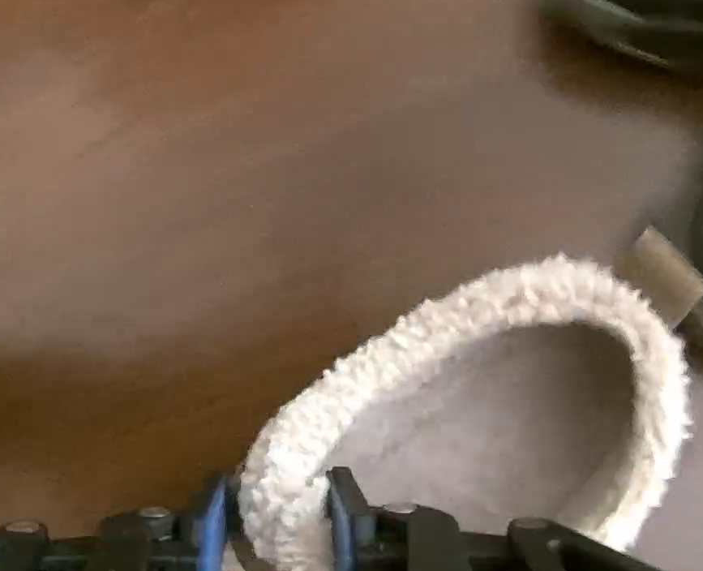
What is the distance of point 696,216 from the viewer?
21.0 cm

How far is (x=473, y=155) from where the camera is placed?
239mm

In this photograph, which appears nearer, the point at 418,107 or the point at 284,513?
the point at 284,513

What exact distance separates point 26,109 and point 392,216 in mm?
229

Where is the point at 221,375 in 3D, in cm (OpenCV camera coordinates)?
(-5.5, 3.8, 24.8)

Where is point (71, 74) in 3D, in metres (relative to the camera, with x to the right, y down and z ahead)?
(-0.156, -0.124, 0.302)

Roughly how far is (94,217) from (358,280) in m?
0.140

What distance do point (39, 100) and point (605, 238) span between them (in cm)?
30.5

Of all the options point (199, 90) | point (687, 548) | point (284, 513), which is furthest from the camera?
point (199, 90)

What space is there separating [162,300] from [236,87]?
10.8 centimetres

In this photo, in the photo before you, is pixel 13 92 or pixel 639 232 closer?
pixel 639 232

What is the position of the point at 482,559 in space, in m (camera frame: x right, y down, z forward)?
(0.021, 0.041, 0.084)

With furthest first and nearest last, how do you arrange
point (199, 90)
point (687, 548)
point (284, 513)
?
1. point (199, 90)
2. point (687, 548)
3. point (284, 513)

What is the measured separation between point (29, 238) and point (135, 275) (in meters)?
0.076

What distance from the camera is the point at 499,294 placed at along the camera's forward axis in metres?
0.133

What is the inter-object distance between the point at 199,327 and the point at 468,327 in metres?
0.154

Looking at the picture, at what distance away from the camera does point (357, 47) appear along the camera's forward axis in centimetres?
26.1

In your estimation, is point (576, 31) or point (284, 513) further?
point (576, 31)

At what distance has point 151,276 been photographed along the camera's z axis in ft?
0.872

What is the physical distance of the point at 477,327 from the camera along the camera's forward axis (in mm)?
132

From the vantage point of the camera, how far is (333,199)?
25.1 centimetres

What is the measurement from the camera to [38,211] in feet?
0.950

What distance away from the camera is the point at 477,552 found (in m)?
0.085
